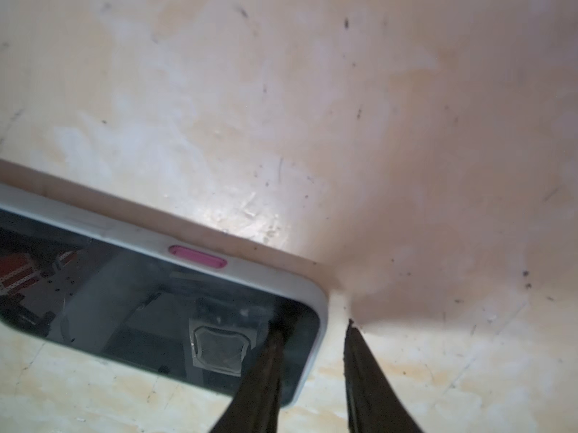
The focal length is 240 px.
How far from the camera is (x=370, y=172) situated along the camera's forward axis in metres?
0.072

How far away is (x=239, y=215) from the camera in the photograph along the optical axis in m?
0.089

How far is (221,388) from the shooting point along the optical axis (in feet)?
0.411

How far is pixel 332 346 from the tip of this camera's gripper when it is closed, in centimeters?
1.8

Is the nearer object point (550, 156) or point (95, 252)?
point (550, 156)

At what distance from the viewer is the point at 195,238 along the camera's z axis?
0.098 m

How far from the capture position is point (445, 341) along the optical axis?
0.094m

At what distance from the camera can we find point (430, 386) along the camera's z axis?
107mm

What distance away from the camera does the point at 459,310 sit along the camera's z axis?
8.6 cm

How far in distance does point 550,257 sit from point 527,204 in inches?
0.84

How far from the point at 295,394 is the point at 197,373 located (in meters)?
0.048

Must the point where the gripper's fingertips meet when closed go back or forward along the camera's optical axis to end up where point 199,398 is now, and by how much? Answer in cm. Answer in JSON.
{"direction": "forward", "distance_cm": 5.4}

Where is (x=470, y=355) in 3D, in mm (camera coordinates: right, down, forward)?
(75, 54, 94)

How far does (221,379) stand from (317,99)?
124mm

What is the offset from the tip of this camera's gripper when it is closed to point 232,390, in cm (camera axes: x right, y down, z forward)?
(-3.6, 3.2, 2.9)

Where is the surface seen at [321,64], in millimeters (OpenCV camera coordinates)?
(9, -38, 63)

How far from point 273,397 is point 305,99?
0.288 feet

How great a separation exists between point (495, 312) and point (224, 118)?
0.374 ft

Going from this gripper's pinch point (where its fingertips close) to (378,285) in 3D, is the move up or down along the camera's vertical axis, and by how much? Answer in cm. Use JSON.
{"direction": "up", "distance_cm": 2.4}

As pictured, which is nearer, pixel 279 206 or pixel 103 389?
pixel 279 206

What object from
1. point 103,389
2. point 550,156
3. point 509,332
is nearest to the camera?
point 550,156

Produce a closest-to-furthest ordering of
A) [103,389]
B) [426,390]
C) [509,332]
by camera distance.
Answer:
1. [509,332]
2. [426,390]
3. [103,389]

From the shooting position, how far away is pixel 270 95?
0.069 metres

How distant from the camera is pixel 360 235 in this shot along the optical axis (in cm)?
8.2

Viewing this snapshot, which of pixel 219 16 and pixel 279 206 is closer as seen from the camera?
pixel 219 16

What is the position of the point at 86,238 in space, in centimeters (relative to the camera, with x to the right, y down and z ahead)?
(-7.4, 0.7, 9.7)

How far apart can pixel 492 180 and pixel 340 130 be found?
0.153 feet
